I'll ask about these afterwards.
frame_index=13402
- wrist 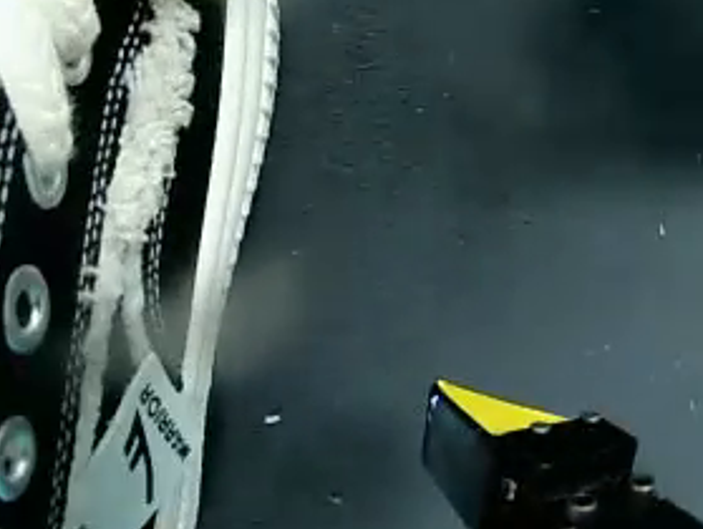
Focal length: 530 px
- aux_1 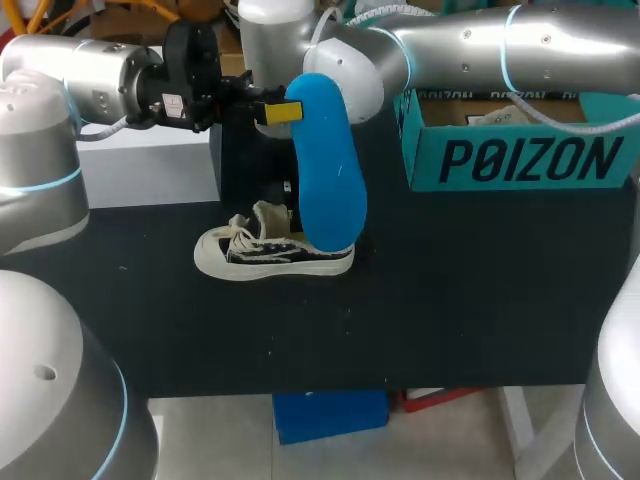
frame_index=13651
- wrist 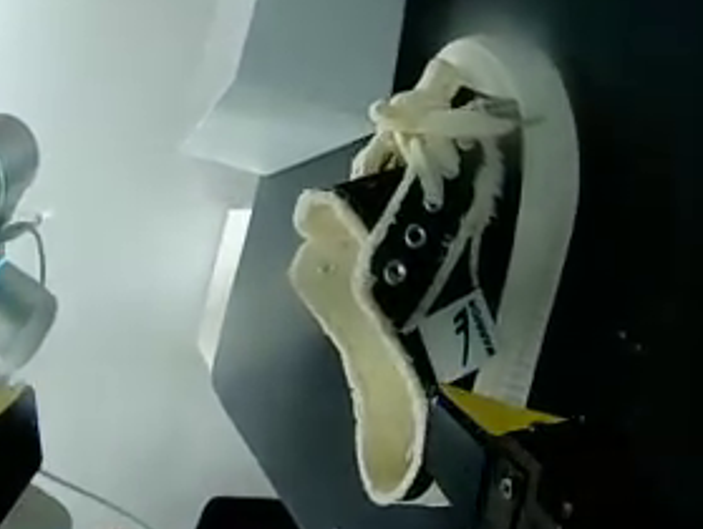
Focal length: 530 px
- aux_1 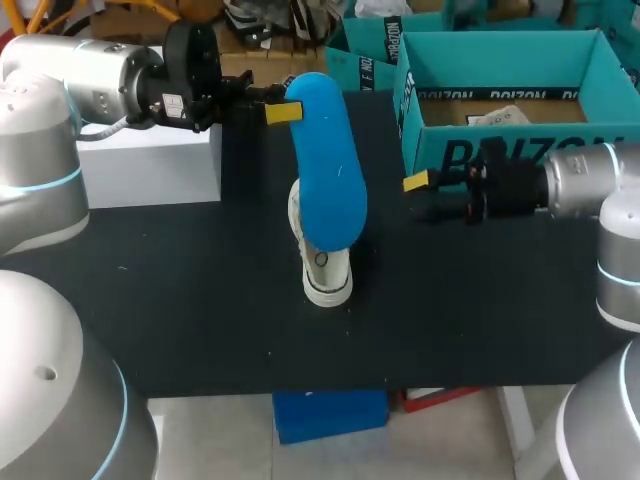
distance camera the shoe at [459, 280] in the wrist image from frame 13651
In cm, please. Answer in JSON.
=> {"result_cm": 23.4}
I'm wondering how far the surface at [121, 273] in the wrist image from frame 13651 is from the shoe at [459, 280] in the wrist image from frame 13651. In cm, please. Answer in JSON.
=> {"result_cm": 148.5}
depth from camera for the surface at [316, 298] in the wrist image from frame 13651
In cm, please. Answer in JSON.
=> {"result_cm": 28.3}
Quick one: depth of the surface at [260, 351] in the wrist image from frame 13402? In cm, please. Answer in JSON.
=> {"result_cm": 14.2}
